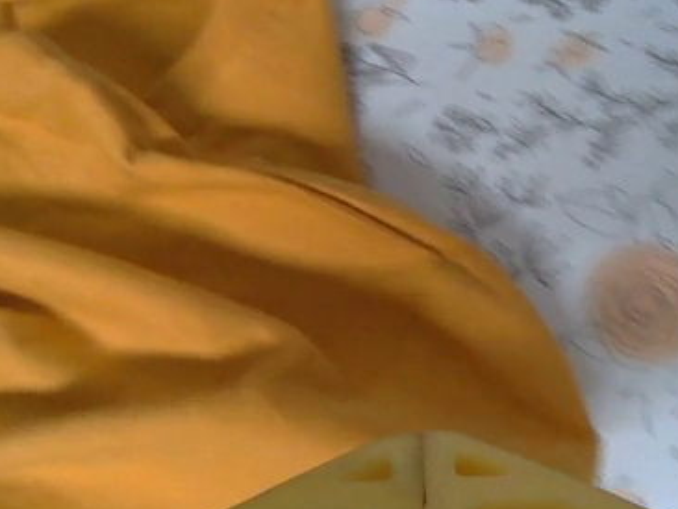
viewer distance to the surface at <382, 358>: 22.2 cm
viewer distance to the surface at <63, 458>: 21.2 cm
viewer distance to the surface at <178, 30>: 28.0 cm
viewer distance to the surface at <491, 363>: 21.6 cm
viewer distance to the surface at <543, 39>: 25.0 cm
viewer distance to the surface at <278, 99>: 25.2 cm
